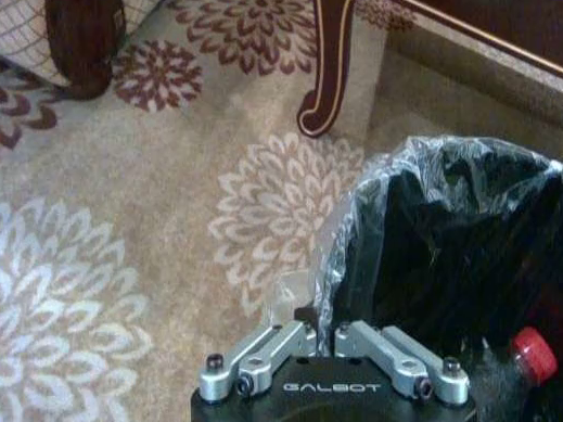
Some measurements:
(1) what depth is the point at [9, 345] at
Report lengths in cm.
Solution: 55.5 cm
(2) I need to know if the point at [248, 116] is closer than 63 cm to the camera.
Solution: no
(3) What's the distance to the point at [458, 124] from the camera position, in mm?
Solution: 983 mm
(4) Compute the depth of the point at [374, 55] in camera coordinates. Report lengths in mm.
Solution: 1071 mm
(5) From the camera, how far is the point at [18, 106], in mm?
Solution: 771 mm
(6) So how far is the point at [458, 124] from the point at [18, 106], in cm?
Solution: 109.0 cm
